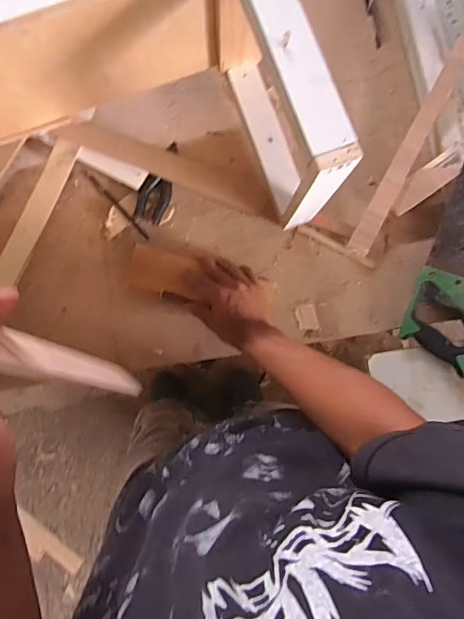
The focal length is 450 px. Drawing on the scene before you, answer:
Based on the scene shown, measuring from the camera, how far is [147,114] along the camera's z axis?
2.432ft

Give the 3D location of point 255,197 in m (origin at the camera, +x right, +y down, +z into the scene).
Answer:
(0.039, -0.193, 0.736)

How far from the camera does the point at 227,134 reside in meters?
0.750

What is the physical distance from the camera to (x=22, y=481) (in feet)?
4.512

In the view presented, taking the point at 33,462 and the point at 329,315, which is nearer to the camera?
the point at 329,315

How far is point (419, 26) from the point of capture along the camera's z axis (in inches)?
28.55

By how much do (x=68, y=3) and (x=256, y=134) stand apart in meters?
0.318

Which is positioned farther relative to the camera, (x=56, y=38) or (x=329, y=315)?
(x=329, y=315)

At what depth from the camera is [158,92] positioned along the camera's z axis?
0.745 metres

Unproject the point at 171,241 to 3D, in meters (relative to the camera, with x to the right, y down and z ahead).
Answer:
(-0.099, -0.116, 0.728)

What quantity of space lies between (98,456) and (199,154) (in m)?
1.019

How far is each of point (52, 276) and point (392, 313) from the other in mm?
549

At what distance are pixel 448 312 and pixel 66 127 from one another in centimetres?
67.7

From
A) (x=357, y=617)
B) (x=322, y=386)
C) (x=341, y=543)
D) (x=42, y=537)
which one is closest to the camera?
(x=357, y=617)

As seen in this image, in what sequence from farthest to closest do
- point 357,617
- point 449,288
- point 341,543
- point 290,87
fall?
point 449,288
point 290,87
point 341,543
point 357,617

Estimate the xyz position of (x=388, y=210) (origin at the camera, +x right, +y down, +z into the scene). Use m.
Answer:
(0.256, -0.165, 0.715)

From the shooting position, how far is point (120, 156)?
2.393 ft

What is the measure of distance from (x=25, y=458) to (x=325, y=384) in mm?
1195

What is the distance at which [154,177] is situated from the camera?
72.5 cm

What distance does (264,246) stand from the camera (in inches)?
28.74

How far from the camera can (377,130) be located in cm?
75.9

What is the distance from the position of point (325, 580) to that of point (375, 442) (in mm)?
149

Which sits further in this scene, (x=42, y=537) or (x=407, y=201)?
(x=42, y=537)
